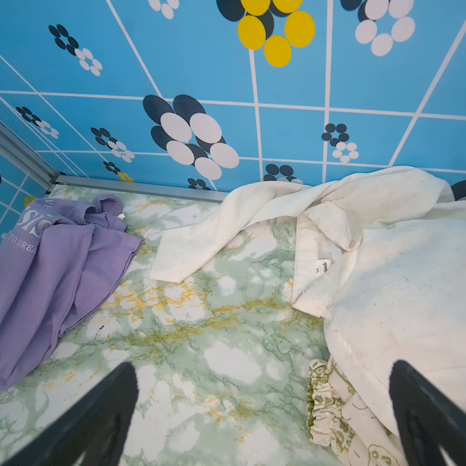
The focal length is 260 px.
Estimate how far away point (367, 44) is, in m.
0.275
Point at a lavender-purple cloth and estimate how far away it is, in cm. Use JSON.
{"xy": [37, 284], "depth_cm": 42.3}
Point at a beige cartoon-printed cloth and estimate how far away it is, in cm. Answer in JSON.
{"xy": [345, 428], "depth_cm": 28.3}
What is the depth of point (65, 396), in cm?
38.4
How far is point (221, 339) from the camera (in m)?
0.377
